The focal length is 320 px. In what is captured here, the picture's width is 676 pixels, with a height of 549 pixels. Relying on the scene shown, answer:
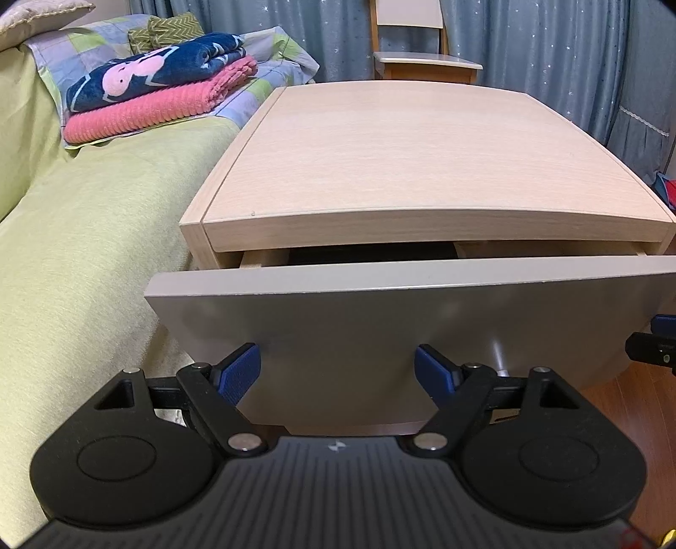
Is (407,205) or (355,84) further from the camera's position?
(355,84)

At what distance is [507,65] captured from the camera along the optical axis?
122.0cm

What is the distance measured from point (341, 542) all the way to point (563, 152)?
12.15 inches

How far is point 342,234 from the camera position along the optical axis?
0.172 metres

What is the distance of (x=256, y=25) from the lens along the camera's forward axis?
1115 mm

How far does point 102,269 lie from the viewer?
263 mm

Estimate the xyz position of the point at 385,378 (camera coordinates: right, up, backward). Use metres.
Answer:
(0.023, -0.052, -0.155)

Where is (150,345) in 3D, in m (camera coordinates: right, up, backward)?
(-0.220, -0.081, -0.312)

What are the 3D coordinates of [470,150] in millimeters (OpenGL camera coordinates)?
(96, 93, -208)

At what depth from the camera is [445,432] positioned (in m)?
0.063

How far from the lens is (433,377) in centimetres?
11.3

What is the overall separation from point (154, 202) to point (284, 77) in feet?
2.970

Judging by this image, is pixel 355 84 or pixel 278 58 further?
pixel 278 58

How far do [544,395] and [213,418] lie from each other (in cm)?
9.6

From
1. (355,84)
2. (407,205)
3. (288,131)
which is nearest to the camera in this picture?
(407,205)

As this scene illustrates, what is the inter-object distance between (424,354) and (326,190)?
10.5cm

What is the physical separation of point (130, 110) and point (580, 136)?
2.835 ft

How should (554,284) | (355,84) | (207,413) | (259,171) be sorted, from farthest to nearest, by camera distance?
(355,84)
(259,171)
(554,284)
(207,413)

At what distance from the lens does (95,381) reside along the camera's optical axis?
0.717 ft

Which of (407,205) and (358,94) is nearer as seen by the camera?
(407,205)

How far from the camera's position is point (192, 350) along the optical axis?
147 millimetres

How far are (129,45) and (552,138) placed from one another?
51.76 inches

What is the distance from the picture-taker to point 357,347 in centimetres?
13.7
